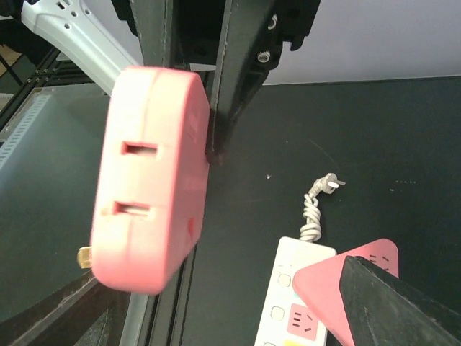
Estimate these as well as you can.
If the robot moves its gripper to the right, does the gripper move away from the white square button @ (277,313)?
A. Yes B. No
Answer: B
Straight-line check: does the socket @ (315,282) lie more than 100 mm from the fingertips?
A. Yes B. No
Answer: A
